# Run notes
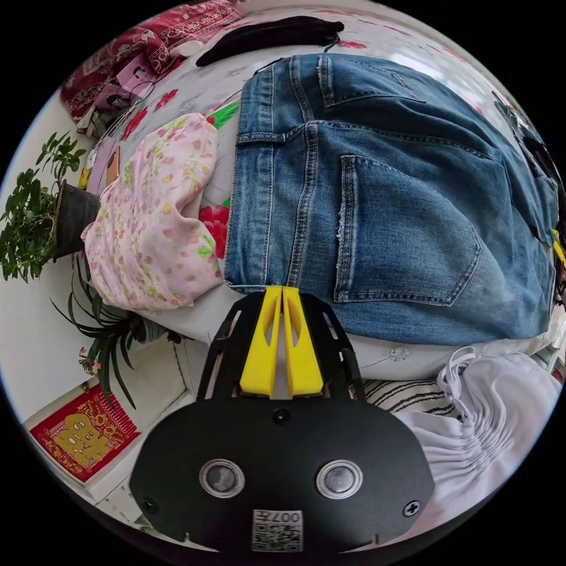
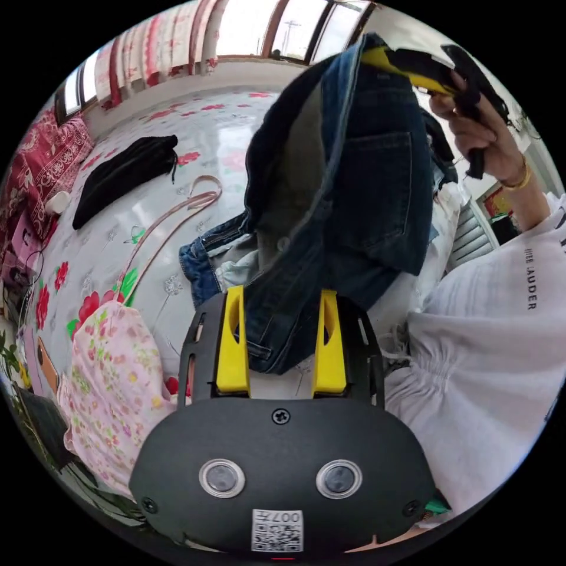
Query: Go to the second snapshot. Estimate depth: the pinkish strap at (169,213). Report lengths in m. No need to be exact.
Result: 0.32 m.
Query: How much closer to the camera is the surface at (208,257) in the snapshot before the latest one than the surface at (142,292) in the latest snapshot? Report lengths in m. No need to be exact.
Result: 0.03 m.
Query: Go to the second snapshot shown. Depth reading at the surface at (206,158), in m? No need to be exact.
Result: 0.40 m.
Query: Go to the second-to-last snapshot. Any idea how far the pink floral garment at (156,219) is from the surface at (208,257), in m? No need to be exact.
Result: 0.09 m.
